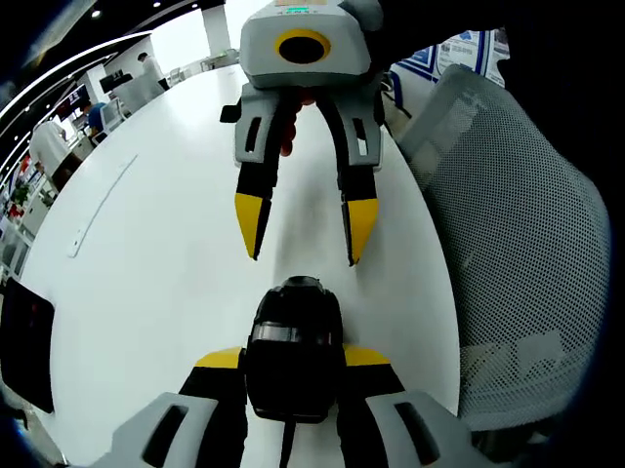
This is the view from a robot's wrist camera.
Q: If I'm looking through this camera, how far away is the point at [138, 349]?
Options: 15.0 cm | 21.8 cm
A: 15.0 cm
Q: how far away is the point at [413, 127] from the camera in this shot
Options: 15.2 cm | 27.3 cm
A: 27.3 cm
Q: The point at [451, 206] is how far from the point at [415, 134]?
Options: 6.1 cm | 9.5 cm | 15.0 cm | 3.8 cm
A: 15.0 cm
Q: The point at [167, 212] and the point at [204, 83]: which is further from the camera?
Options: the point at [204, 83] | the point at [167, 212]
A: the point at [204, 83]
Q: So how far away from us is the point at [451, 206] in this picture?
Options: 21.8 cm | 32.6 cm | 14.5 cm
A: 21.8 cm
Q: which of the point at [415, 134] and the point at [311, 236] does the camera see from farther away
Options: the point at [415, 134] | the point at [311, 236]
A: the point at [415, 134]
